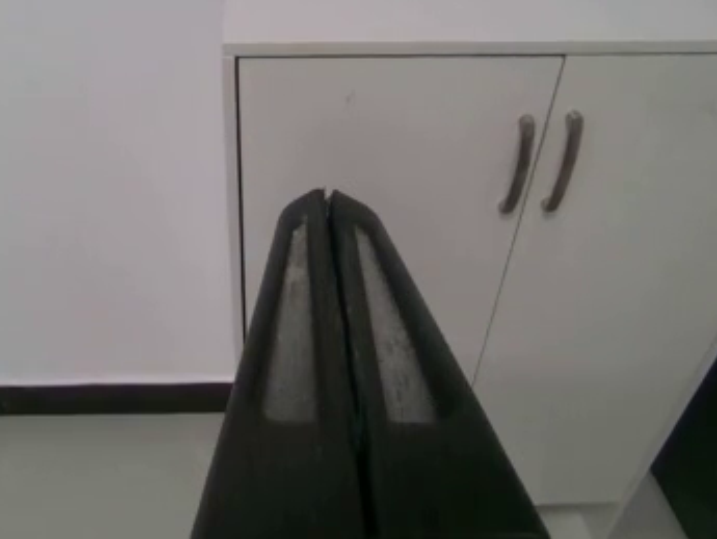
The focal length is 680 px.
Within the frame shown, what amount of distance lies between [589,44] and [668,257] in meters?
0.243

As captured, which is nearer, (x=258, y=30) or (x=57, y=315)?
(x=258, y=30)

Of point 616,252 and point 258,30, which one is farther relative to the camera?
point 616,252

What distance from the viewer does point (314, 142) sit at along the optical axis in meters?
0.508

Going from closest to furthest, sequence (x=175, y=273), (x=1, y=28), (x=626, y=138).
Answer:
(x=626, y=138)
(x=1, y=28)
(x=175, y=273)

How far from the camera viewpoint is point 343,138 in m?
0.511

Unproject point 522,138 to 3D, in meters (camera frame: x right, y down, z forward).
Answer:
(0.123, -0.100, 0.535)

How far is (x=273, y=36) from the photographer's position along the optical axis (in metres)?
0.458

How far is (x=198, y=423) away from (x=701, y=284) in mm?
755

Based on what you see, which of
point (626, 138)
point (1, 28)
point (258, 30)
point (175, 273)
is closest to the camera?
point (258, 30)

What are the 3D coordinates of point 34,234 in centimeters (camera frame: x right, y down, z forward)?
(-42.9, -4.6, 85.3)

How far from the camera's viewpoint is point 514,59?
0.495m

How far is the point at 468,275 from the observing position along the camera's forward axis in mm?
634

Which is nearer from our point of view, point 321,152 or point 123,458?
point 321,152

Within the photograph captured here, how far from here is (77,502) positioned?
0.980 metres

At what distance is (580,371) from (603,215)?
210mm

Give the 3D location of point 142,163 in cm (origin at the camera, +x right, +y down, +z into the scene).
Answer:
(-26.6, -13.0, 80.8)

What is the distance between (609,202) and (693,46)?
13.8cm

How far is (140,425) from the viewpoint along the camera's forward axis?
1082 mm

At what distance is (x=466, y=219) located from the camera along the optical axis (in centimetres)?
58.7

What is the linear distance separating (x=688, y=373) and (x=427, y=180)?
1.335 ft

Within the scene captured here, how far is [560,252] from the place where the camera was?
2.069ft

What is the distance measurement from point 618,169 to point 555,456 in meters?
0.412
